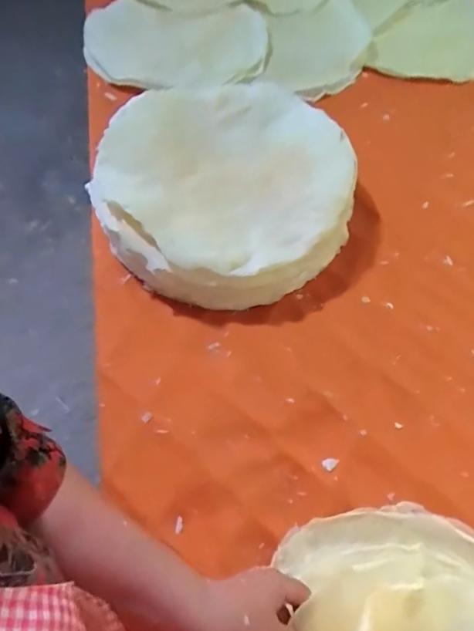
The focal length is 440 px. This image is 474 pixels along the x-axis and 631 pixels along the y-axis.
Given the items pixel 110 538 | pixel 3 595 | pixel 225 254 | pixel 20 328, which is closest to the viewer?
pixel 3 595

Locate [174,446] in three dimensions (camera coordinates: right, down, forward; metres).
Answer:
(-0.077, 0.159, 0.537)

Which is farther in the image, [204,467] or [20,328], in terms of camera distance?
[20,328]

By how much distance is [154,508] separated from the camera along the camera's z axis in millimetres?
505

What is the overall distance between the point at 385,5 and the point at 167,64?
23.16 inches

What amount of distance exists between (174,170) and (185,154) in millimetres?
34

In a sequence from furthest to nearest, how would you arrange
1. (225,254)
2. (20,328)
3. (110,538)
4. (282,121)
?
(20,328)
(282,121)
(225,254)
(110,538)

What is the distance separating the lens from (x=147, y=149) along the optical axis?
676 mm

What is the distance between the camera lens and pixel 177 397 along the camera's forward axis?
0.567 m

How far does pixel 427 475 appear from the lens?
0.543 m

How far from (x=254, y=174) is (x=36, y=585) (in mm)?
569

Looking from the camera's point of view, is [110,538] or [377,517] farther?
[377,517]

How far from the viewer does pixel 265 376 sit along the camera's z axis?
596 mm

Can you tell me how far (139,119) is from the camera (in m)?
0.690

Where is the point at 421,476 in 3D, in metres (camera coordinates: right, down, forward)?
(0.227, 0.197, 0.541)

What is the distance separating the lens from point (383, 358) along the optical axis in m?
0.610

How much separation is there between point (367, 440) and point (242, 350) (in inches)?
7.85

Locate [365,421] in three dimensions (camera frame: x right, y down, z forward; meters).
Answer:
(0.164, 0.136, 0.565)

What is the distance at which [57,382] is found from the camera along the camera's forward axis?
4.626 ft

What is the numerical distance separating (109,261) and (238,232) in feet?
0.676

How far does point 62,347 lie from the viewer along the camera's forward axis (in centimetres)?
146.7

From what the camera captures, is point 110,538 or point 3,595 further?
point 110,538

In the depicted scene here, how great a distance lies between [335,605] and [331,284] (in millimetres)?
412
